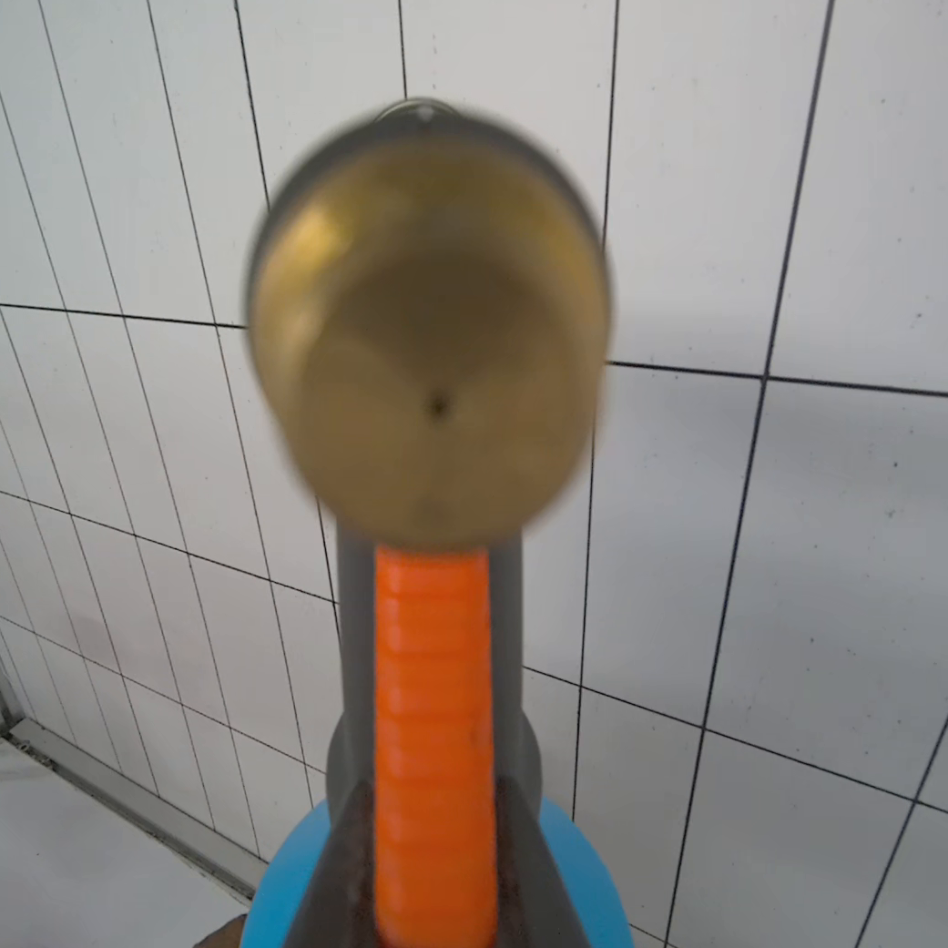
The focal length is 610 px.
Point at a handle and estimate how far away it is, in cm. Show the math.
Location: (444, 892)
Edge pixels: (376, 776), (493, 776)
Apparent size = 493 − 376 = 117 px
Actual size ≈ 1.2 cm
Distance from the camera = focal length × actual size / apparent size = 610 × 1.2 / 117 = 6.3 cm
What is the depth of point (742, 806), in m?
0.285
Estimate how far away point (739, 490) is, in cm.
23.5
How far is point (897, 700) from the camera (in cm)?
22.9
